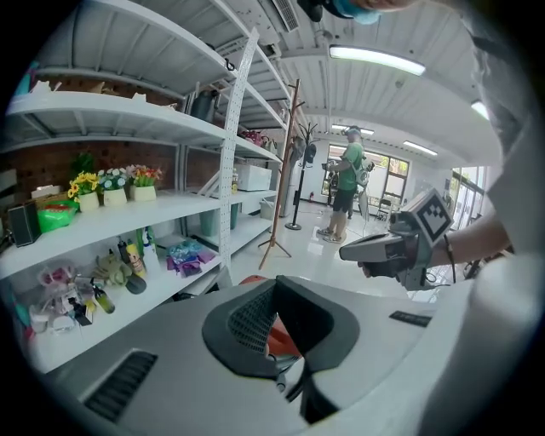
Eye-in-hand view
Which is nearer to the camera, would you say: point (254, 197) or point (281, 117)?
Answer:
point (254, 197)
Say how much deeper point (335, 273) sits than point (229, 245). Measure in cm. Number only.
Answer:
17
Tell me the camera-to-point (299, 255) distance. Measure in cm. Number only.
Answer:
140
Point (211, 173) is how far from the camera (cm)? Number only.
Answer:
137
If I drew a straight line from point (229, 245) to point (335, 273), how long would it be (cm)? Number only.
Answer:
102
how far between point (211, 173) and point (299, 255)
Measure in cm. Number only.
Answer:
139
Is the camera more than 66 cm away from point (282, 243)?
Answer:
Yes
